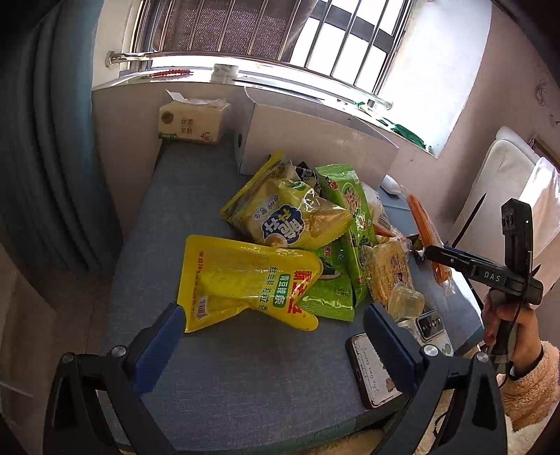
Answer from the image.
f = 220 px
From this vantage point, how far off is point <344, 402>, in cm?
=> 13.8 centimeters
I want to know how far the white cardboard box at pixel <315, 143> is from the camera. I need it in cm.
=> 30.9 centimeters
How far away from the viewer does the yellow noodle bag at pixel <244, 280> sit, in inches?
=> 6.5 inches
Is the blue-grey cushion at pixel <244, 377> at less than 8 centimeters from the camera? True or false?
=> false
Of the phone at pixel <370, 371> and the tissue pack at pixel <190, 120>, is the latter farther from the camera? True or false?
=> true
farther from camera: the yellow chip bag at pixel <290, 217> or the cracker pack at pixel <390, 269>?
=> the cracker pack
